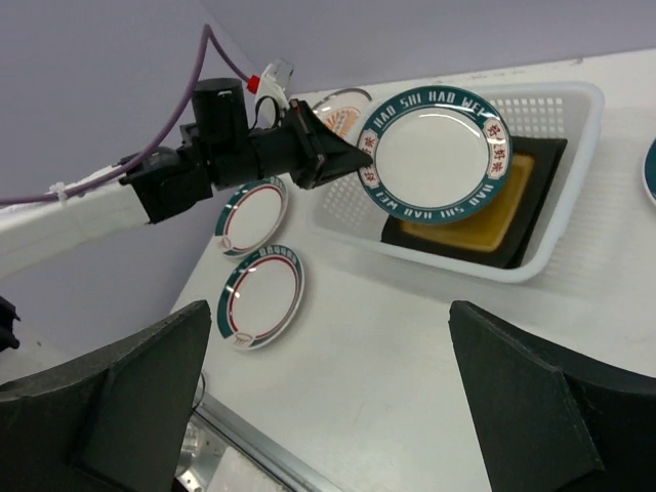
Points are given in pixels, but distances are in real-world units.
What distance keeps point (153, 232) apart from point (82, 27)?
0.397 metres

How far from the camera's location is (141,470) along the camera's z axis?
0.316 feet

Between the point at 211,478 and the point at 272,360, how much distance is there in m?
0.192

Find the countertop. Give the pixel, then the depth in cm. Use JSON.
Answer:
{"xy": [410, 349], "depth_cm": 53.3}

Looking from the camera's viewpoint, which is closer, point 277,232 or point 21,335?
point 21,335

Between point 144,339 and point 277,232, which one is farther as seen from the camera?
point 277,232

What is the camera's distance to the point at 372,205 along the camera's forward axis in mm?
685

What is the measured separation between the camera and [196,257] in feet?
3.099

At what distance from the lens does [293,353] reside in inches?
25.02

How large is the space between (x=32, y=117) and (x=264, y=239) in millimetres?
448

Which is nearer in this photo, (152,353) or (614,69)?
(152,353)

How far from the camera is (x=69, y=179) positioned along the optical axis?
73.9 centimetres

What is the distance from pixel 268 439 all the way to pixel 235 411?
0.086 meters

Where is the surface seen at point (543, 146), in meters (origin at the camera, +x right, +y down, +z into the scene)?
(0.273, -0.133, 0.518)

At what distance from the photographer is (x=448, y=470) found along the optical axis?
0.442 meters

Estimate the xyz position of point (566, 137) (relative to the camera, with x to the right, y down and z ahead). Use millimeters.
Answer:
(298, -142, 510)

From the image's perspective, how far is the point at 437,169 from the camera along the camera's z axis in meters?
0.520

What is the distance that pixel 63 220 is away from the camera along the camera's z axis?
0.374 m
